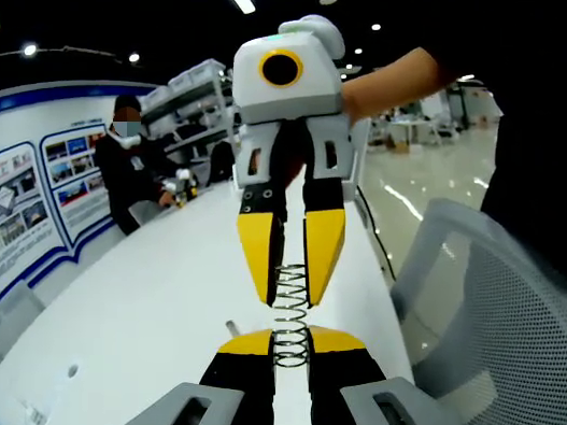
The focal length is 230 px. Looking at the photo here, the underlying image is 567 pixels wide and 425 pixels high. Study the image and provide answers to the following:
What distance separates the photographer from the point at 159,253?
0.712 metres

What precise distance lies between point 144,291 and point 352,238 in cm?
54.0

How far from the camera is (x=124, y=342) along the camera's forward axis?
31.5 centimetres

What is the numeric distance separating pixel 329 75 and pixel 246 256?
0.414 ft

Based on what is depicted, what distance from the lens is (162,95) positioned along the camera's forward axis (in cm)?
211.9

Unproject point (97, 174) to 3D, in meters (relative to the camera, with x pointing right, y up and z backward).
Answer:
(-2.008, 0.435, -1.836)

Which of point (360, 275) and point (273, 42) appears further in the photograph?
point (360, 275)

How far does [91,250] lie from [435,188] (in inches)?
154.42

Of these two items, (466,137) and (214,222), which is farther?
(466,137)

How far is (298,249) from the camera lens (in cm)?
51.8

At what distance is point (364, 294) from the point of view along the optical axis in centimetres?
33.1

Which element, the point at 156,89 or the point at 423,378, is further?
the point at 156,89

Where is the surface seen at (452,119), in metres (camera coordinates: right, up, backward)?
(3.961, 2.234, -3.958)

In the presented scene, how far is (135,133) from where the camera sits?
126.0cm

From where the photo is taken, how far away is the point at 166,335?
33.2cm

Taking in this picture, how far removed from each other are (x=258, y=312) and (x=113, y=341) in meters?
0.330

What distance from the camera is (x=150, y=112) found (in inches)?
88.42
